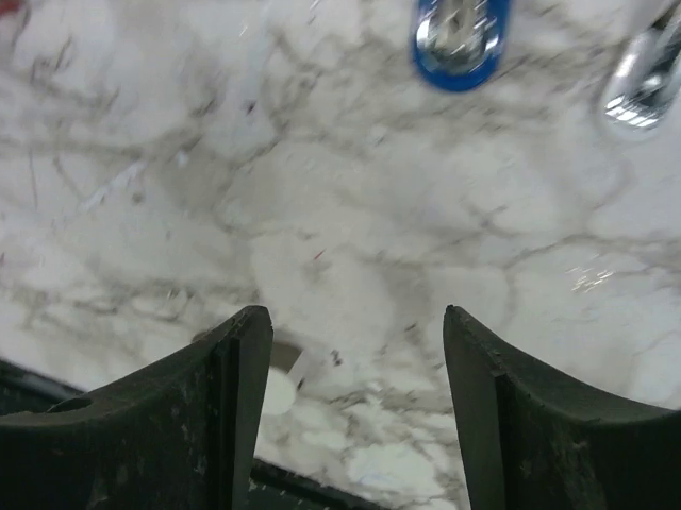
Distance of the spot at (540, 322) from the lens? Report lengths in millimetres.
217 mm
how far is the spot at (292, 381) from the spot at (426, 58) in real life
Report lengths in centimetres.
18.3 cm
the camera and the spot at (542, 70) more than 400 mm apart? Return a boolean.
false
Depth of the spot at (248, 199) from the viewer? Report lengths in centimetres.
23.7 cm
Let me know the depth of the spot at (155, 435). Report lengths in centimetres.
7.4 cm
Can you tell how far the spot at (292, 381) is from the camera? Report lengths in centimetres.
26.6 cm
